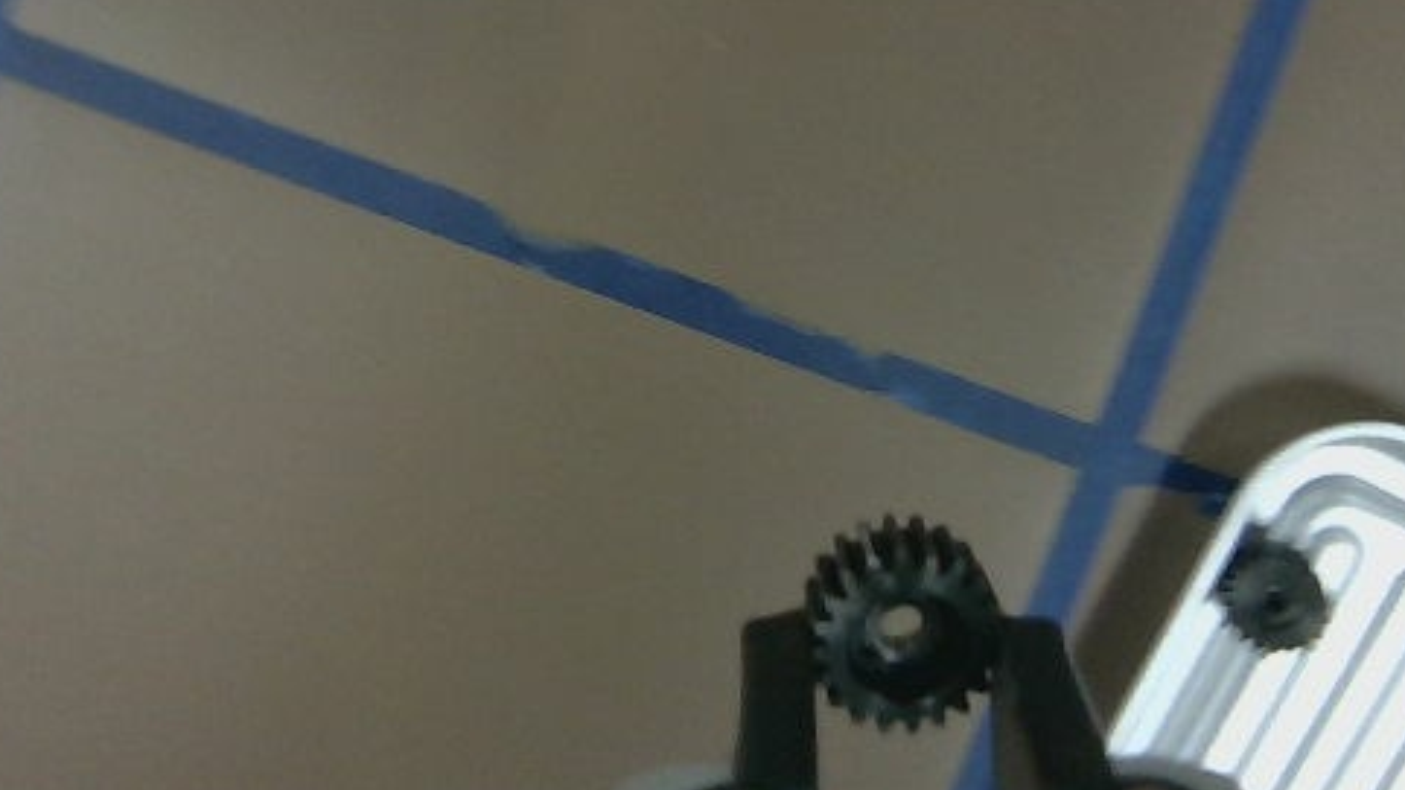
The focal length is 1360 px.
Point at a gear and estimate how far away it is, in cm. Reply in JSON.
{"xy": [902, 601], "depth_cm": 15.1}
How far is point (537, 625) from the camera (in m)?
0.289
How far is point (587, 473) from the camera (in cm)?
28.3
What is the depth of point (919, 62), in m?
0.270
